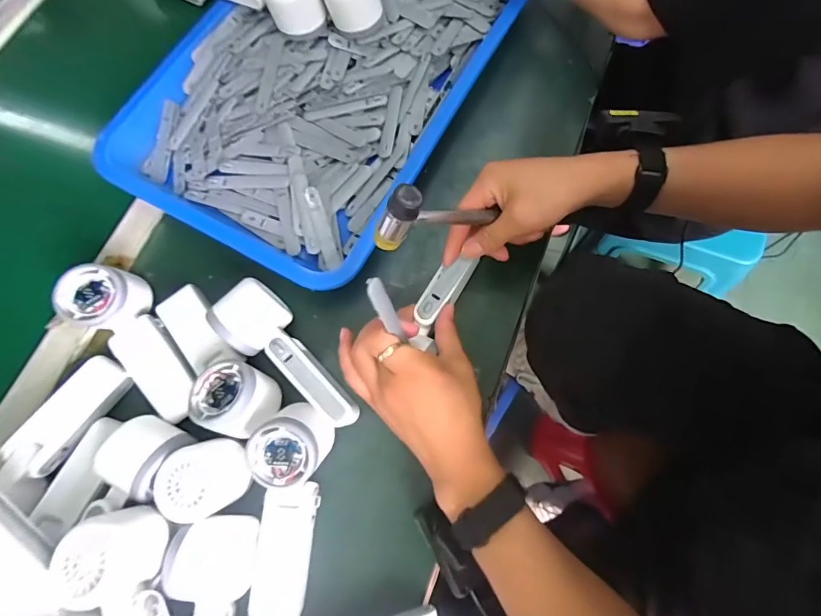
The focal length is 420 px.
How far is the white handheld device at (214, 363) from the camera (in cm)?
38.7
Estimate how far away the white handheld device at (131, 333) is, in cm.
40.7
